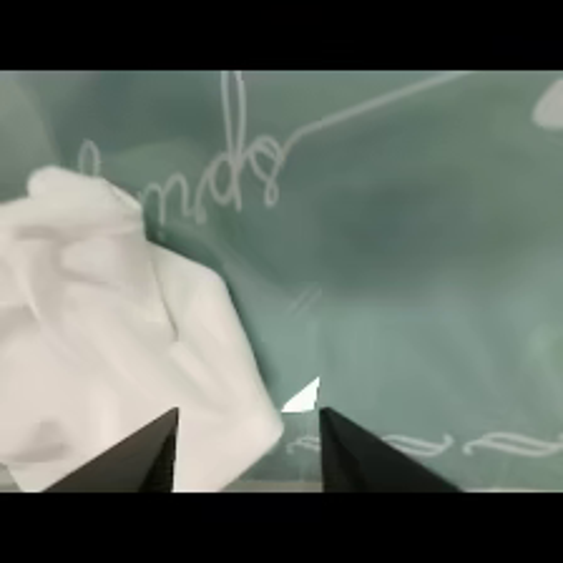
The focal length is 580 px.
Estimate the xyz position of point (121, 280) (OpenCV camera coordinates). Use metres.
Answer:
(-0.047, -0.012, 0.220)

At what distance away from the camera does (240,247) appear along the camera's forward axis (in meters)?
0.21

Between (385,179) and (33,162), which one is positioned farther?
(33,162)

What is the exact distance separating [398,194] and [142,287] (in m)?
0.10

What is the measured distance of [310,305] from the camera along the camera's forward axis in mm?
207

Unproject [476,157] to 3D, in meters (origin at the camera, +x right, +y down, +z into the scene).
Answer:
(0.063, -0.042, 0.157)

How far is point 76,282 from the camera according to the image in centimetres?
22.6

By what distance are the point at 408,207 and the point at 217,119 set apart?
2.64 inches

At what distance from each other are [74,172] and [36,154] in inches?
0.76

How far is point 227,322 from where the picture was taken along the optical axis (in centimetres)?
21.8

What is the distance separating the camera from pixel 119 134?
208 mm

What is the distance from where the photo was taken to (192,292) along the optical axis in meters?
0.22

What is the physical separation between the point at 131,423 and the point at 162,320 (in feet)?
0.15

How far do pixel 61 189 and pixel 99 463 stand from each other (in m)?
0.12

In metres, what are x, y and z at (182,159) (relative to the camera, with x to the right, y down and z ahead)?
(-0.022, -0.053, 0.201)

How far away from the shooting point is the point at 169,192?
0.21 metres

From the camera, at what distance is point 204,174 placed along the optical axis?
0.20 metres

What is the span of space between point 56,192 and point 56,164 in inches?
0.53

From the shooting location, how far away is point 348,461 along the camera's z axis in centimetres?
16.2
